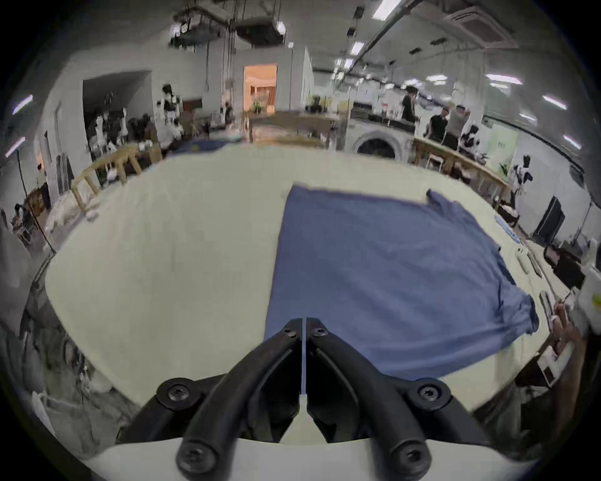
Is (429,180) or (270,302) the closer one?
(270,302)

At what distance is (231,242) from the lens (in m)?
0.297

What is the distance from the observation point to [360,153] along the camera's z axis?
132.0 cm

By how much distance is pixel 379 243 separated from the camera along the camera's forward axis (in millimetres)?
325

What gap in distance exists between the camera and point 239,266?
10.28 inches

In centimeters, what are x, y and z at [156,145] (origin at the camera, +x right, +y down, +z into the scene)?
(-230.1, -151.9, 193.9)

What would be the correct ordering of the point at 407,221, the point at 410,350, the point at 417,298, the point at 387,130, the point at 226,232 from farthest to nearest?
the point at 387,130 → the point at 407,221 → the point at 226,232 → the point at 417,298 → the point at 410,350

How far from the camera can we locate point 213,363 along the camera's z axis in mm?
157

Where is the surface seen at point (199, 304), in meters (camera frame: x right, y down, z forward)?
(-0.138, 0.087, 0.209)

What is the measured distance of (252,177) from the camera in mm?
502

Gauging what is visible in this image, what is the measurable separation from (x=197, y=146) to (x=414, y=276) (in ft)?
3.395

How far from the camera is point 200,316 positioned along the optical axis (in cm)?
19.7

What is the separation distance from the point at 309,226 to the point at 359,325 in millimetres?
203

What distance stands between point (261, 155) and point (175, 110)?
3.420 metres

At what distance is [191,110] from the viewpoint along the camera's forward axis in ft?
11.021

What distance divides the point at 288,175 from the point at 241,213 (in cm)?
24.0

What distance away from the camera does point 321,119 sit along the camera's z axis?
1.245 metres

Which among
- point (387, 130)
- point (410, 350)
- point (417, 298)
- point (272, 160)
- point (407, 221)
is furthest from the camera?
point (387, 130)

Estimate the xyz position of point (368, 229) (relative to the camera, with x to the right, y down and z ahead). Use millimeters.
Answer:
(141, -26, 355)

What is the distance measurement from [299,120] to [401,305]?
5.000ft

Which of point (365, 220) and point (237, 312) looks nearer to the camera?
point (237, 312)

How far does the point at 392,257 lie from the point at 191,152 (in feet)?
3.189
